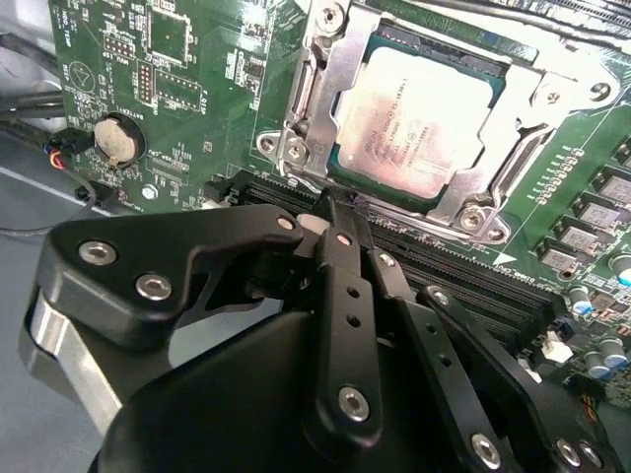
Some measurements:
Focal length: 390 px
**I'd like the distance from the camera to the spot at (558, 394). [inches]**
around 7.1 in

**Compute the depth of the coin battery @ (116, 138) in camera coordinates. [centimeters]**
around 16.6 cm

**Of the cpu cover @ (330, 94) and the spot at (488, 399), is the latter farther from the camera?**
no

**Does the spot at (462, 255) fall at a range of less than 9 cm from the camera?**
no

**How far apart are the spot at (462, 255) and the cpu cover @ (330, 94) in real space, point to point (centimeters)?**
around 8.2 cm

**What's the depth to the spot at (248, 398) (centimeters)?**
around 6.3 cm

